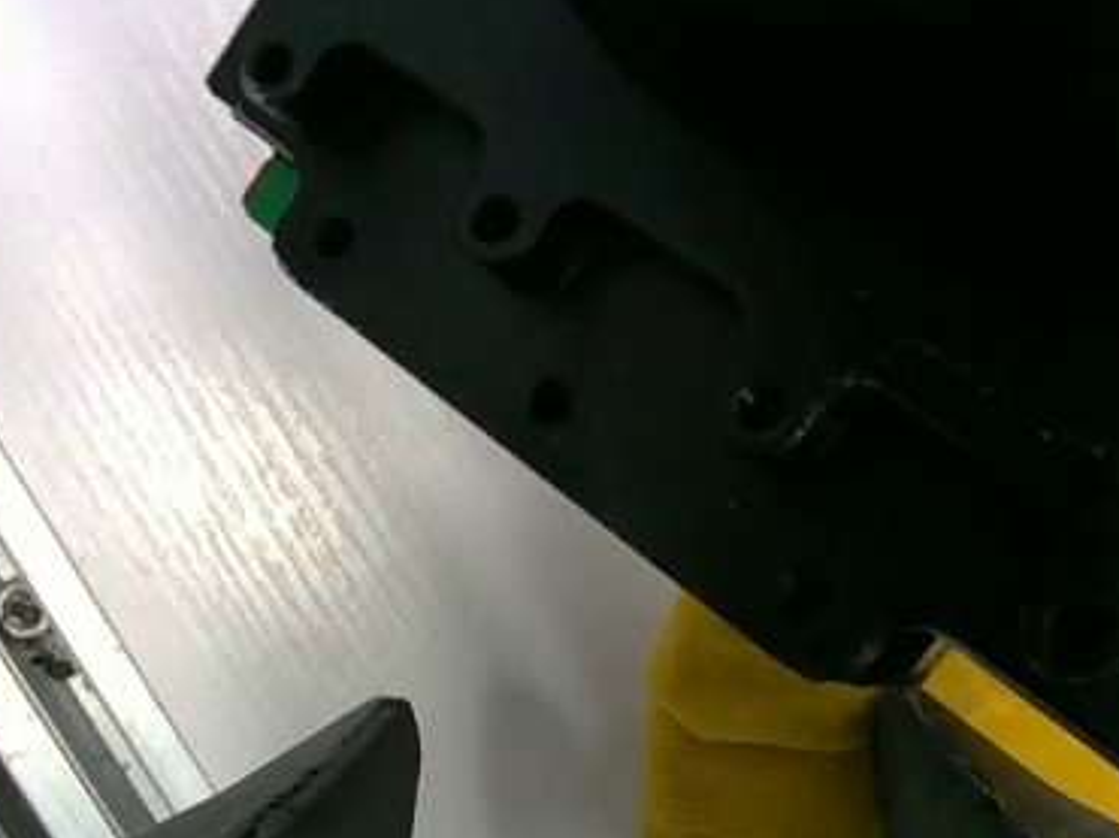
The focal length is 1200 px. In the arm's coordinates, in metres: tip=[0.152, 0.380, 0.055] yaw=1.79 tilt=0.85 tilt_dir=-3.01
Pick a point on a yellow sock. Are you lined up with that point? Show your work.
Yellow sock: pixel (757, 812)
Going straight down, the gripper lands at: (642, 711)
Error right in the image ≈ 0.014 m
Error up in the image ≈ -0.012 m
Image right, in the arm's axes = (cos(yaw), sin(yaw)) = (cos(1.79), sin(1.79)) = (-0.217, 0.976)
Image up, in the arm's axes = (-sin(yaw), cos(yaw)) = (-0.976, -0.217)
Move = error right × image right + error up × image up = 0.014 × (-0.217, 0.976) + (-0.012) × (-0.976, -0.217) = (0.009, 0.016) m
Goal = tip + move = (0.152, 0.380) + (0.009, 0.016) = (0.161, 0.396) m
Distance to move = √(0.009² + 0.016²) = 0.018 m
Lined up (within 0.02 m)? 0.018 < 0.02, so yes
